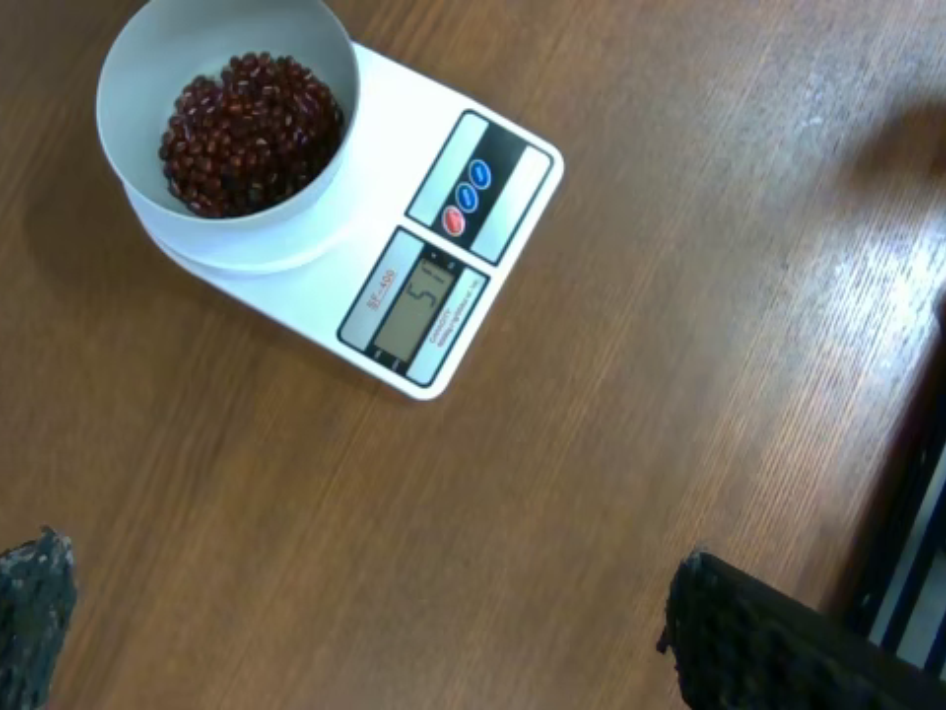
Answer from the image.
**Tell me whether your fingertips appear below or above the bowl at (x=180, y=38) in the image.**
The fingertips appear below the bowl at (x=180, y=38) in the image.

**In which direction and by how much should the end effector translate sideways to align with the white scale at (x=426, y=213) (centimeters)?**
2.4 cm to the right.

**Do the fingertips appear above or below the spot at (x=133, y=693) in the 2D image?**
The fingertips appear above the spot at (x=133, y=693) in the 2D image.

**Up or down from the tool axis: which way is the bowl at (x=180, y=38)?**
It's up.

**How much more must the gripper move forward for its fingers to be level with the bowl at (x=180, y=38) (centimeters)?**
About 27.8 cm.

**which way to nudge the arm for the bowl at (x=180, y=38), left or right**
Left, as far as I can tell.

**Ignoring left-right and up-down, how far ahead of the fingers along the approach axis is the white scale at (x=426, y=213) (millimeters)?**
Still 264 mm.

